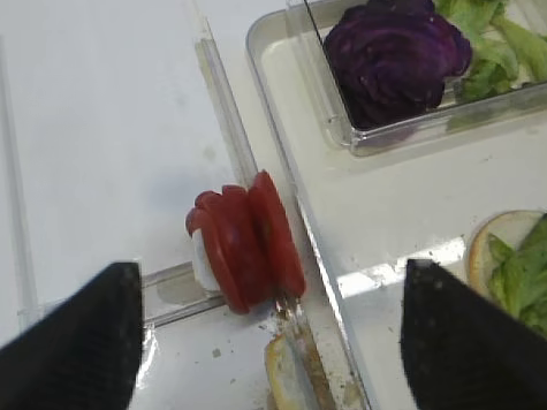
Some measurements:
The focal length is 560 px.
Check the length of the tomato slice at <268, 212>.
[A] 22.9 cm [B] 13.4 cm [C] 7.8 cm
C

